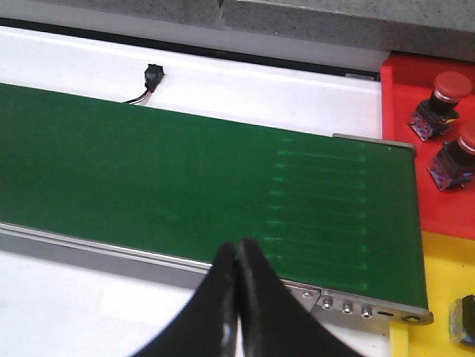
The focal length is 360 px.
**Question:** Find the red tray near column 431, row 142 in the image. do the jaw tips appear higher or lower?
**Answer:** lower

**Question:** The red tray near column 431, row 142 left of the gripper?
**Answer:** no

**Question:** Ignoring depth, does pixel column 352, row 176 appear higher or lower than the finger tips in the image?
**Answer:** higher

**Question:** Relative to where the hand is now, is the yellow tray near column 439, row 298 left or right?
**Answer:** right

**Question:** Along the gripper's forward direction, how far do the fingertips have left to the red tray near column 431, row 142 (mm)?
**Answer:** 319 millimetres

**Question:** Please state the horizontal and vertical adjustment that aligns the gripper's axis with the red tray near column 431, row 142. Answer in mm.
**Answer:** 232 millimetres to the right, 51 millimetres down

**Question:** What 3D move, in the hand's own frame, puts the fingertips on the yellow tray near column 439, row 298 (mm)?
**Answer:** 182 millimetres to the right, 154 millimetres down, 169 millimetres forward

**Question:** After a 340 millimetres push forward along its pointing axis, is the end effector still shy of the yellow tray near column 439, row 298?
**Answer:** no

